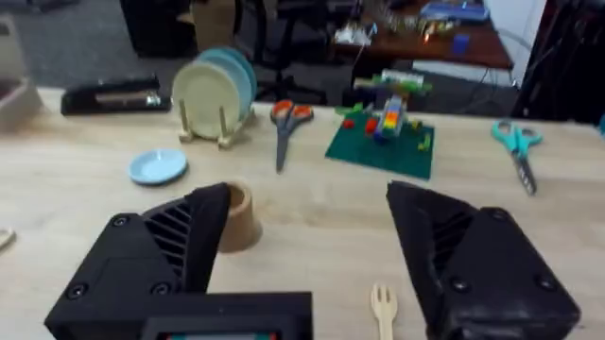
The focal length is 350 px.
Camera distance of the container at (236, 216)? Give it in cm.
Approx. 36.1 cm.
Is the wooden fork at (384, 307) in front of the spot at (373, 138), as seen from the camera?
Yes.
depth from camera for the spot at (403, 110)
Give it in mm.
Approx. 533 mm.
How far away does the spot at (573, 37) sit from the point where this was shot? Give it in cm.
Approx. 178.1 cm.
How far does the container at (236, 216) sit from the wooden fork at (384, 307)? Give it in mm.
Approx. 173 mm.
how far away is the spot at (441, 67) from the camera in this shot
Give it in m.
Approx. 2.900 m.
